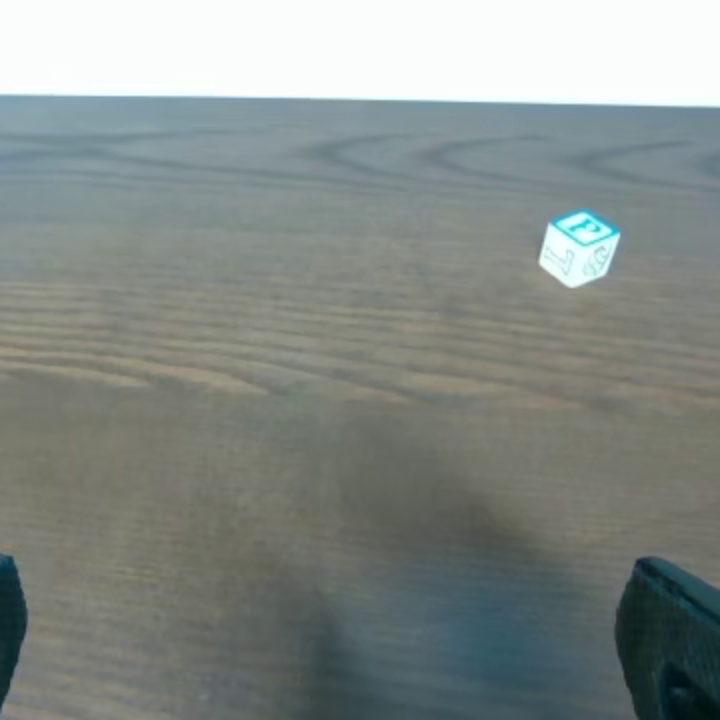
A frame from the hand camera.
depth at the blue block: 366 millimetres.
the blue block left-right relation to gripper: Right.
